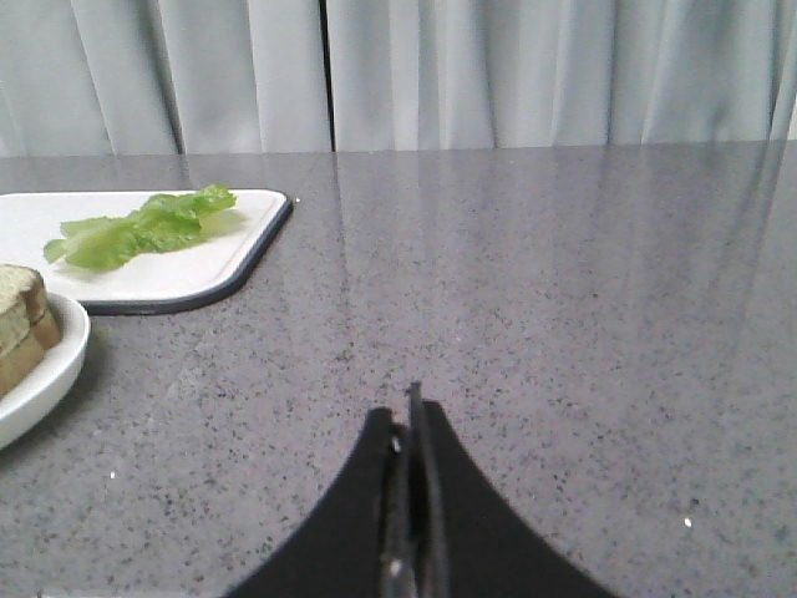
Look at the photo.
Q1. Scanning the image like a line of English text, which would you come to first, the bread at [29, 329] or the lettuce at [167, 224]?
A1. the bread

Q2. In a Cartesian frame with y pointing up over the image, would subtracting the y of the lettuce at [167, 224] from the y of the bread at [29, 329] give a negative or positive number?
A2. negative

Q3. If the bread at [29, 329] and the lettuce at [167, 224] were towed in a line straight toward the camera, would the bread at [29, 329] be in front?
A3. yes

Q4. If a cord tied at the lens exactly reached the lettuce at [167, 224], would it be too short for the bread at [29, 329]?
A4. no

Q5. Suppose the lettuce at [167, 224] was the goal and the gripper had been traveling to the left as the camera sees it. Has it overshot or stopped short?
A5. stopped short

